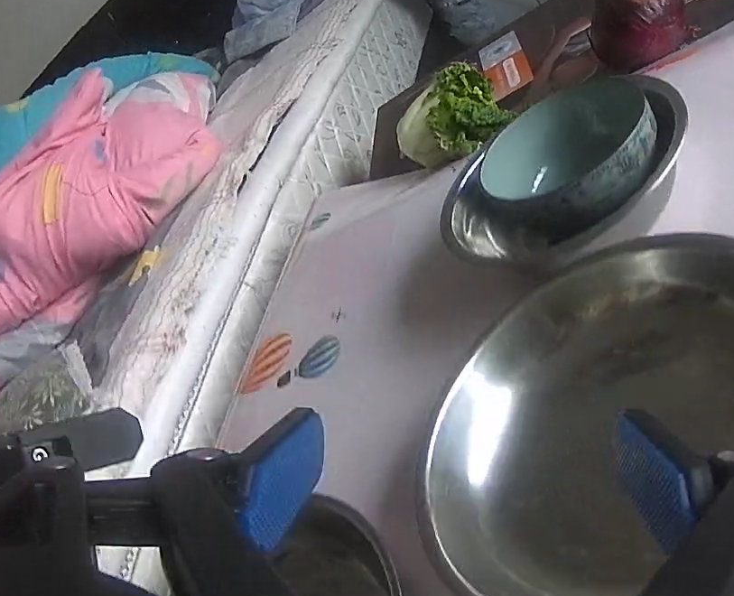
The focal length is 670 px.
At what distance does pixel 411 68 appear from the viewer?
4.681 ft

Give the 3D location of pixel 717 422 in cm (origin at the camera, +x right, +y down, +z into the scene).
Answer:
(14.4, 5.4, 25.3)

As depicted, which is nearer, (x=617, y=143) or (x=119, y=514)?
(x=119, y=514)

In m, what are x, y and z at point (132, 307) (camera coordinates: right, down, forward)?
(-0.283, 0.013, 0.782)

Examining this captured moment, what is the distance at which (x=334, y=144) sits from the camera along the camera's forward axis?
1.057m

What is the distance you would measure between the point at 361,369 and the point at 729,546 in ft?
1.336

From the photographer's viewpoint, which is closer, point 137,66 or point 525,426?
point 525,426

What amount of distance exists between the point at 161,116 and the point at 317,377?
0.722m

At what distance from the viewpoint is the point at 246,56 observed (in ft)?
4.790

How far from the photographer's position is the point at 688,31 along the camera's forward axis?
540 mm

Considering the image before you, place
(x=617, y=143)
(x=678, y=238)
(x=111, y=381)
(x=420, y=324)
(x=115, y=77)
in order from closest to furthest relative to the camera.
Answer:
(x=678, y=238) < (x=617, y=143) < (x=420, y=324) < (x=111, y=381) < (x=115, y=77)

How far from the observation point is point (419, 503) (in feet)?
0.987

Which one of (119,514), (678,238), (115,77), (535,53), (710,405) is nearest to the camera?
(119,514)

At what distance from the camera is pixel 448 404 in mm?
332

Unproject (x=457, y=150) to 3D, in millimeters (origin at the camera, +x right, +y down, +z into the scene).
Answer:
(83, -139, 624)

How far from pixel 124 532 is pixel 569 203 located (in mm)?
308

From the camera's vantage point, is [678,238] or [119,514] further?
[678,238]

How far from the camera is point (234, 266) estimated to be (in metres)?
0.757

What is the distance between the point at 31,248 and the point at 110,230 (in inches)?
4.92

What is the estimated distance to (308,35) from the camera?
1.231 meters

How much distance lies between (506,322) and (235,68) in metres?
1.285

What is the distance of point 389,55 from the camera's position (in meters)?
1.360
